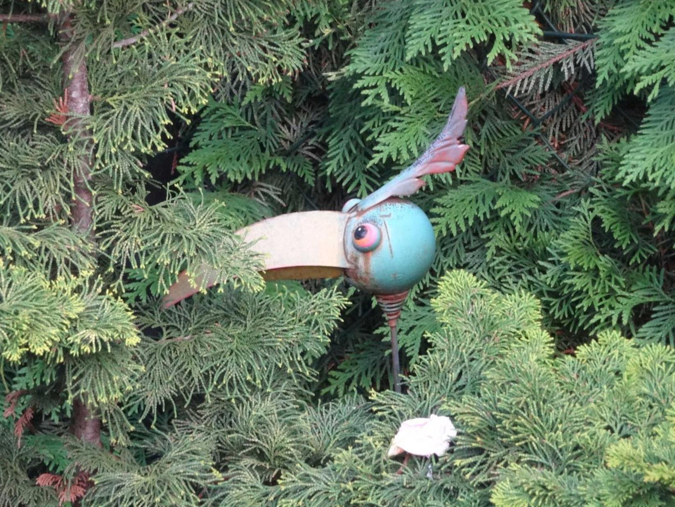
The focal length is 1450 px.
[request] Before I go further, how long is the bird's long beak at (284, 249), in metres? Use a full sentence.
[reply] The object referred to as the bird's long beak at (284, 249) is roughly 0.194 m long.
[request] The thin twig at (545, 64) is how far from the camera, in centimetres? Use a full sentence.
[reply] The camera sees the thin twig at (545, 64) at a depth of 172.2 cm.
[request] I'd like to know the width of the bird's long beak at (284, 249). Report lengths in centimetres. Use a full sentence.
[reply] A grasp on the bird's long beak at (284, 249) requires a jaw opening of about 6.8 cm.
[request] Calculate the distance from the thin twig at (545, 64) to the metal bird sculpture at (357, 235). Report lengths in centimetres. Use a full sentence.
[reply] Measured point to point, the thin twig at (545, 64) and the metal bird sculpture at (357, 235) are 39.1 cm apart.
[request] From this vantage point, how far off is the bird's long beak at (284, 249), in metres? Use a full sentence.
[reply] From where the picture was taken, the bird's long beak at (284, 249) is about 1.508 m away.
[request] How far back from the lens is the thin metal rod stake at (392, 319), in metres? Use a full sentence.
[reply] From where the picture was taken, the thin metal rod stake at (392, 319) is about 1.555 m away.
